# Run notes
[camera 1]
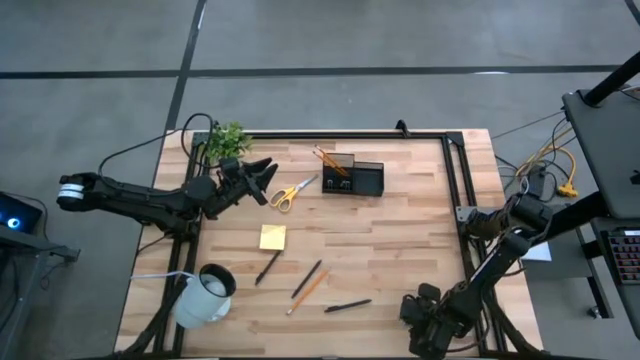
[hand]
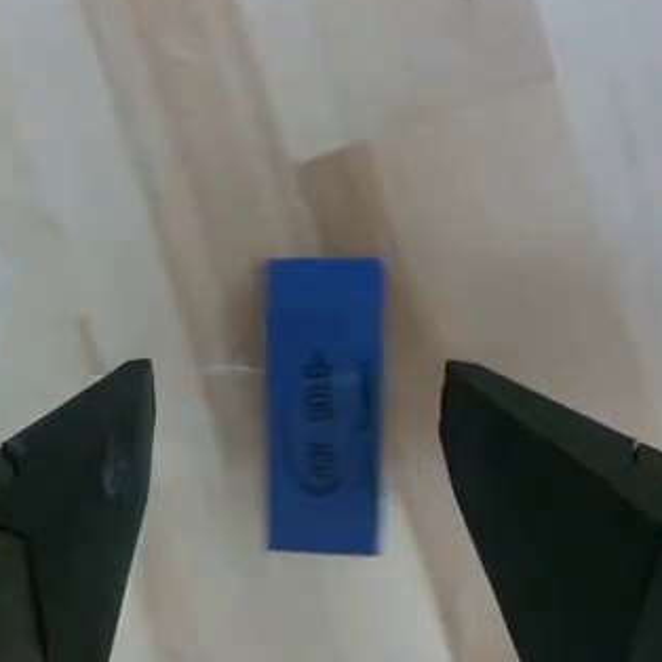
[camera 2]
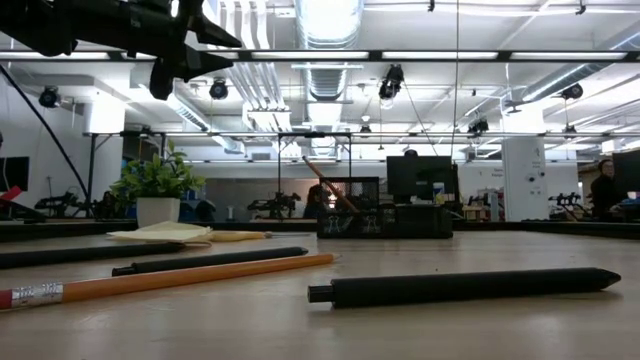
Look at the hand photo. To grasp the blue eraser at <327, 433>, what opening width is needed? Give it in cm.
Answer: Best guess: 1.8 centimeters.
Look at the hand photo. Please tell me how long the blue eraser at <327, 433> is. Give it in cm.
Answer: Somewhere around 4.5 centimeters.
